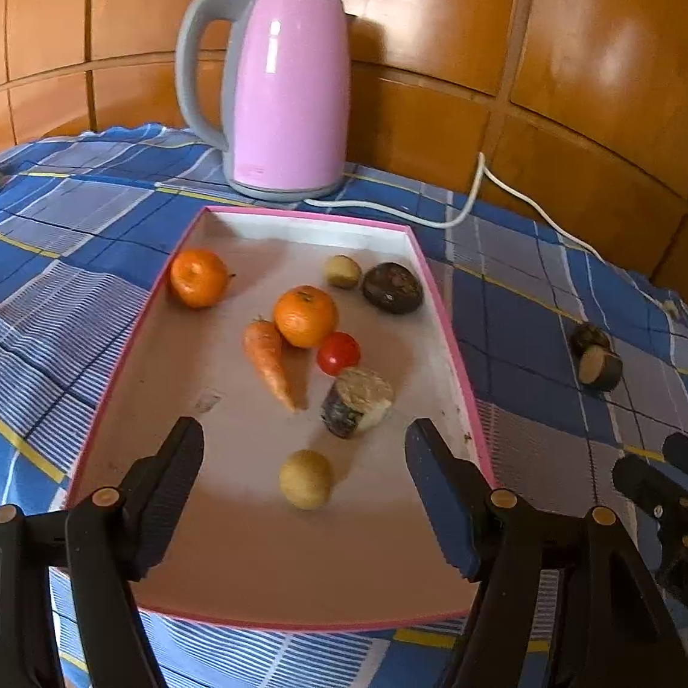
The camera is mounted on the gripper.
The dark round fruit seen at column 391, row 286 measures 4.6 cm across.
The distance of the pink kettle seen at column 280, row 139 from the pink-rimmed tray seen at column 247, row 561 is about 36.5 cm.
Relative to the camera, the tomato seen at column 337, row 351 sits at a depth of 21.1 cm.
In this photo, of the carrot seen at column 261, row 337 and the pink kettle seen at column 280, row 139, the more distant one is the pink kettle.
